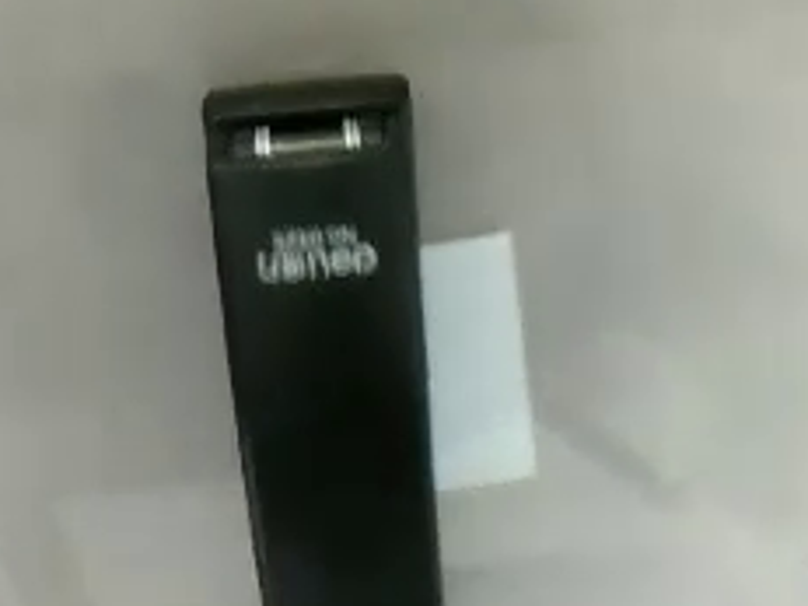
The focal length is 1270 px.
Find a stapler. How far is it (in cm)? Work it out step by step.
Pixel: (337, 443)
Edge pixels: (243, 458), (431, 445)
Span in pixels = sqrt((431 - 243)^2 + (458 - 445)^2) = 188 px
True span: about 2.7 cm
Distance = focal length * true span / span in pixels = 1270 * 2.7 / 188 = 18.2 cm
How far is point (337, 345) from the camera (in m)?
0.173
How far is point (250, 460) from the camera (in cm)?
17.8
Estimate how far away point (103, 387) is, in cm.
21.9
